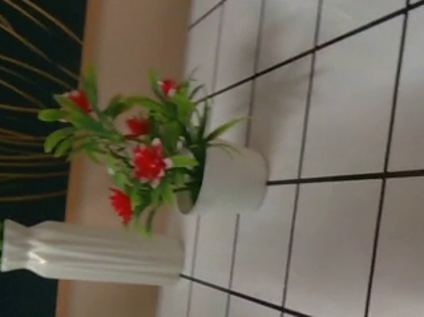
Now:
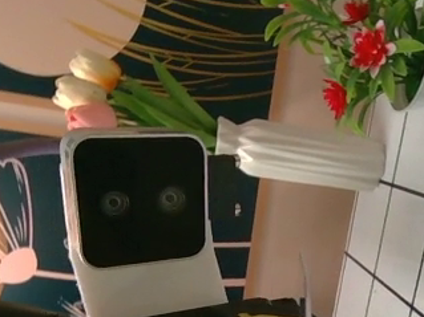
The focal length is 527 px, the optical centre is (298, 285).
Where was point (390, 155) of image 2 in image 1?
[187, 251]
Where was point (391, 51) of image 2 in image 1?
[168, 165]
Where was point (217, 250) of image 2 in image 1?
out of view
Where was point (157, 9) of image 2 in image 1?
out of view
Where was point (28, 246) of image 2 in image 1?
out of view
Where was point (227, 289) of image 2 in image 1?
out of view
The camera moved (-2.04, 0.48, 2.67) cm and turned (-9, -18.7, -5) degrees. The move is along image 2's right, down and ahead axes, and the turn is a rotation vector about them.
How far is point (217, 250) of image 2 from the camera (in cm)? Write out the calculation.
Match in image 1: out of view, so can't triangulate
Depth ~ 71.5 cm
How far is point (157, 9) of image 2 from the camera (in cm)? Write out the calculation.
Match in image 1: out of view, so can't triangulate
Depth ~ 61.5 cm
